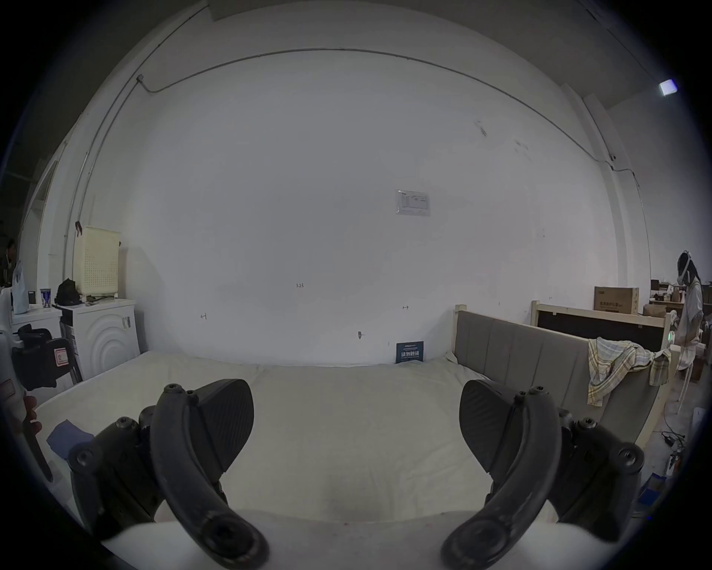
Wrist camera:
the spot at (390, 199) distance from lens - 1.20 m
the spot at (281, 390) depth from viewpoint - 0.81 m
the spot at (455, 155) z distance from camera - 1.25 m
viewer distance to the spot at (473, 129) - 1.27 m
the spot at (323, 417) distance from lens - 0.64 m
